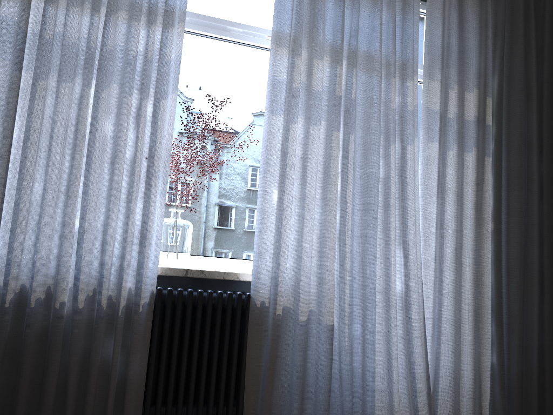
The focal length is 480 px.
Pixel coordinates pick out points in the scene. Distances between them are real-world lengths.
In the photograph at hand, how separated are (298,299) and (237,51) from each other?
4.82 ft

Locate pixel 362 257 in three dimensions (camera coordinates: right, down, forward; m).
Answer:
(0.43, 0.21, 2.41)

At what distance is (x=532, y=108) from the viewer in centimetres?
282

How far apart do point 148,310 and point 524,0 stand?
278cm

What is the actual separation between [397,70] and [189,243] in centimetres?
146

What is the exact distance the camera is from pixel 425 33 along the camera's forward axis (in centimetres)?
271

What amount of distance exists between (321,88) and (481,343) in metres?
1.59

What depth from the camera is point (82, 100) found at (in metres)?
2.07

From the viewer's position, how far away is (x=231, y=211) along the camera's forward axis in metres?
2.65

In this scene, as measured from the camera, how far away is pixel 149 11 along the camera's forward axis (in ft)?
7.19

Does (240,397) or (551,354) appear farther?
(551,354)

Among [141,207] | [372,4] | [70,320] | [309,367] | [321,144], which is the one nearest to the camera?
[70,320]

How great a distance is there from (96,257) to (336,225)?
44.8 inches

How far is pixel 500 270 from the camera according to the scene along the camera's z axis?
8.60 ft

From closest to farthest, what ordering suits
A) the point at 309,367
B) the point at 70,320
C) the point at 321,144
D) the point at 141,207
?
the point at 70,320, the point at 141,207, the point at 309,367, the point at 321,144

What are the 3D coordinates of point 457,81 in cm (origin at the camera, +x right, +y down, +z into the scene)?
(103, -76, 272)

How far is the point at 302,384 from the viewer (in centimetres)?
223

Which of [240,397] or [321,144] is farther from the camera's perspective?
[321,144]

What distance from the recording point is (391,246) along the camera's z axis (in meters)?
2.40

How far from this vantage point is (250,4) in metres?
2.82

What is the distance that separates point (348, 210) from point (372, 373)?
2.61ft

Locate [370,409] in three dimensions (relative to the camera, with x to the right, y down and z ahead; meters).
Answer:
(0.45, 0.93, 2.28)

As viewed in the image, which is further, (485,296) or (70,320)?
(485,296)
